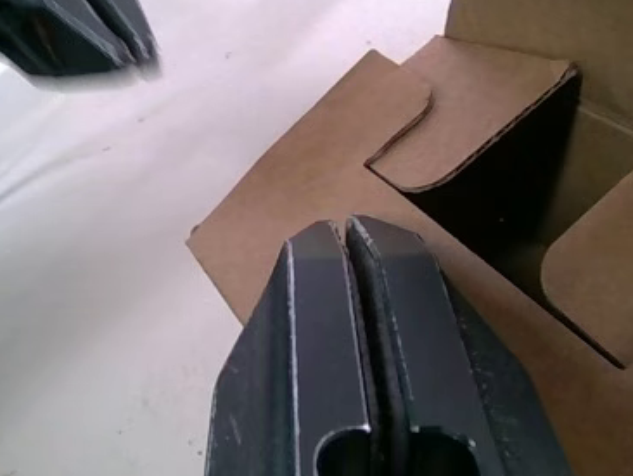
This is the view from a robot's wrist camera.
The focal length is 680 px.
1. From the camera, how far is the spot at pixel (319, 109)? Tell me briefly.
Roughly 5 in.
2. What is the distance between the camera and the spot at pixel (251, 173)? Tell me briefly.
That's 5 in.
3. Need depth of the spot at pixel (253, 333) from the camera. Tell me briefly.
I'd say 3 in.
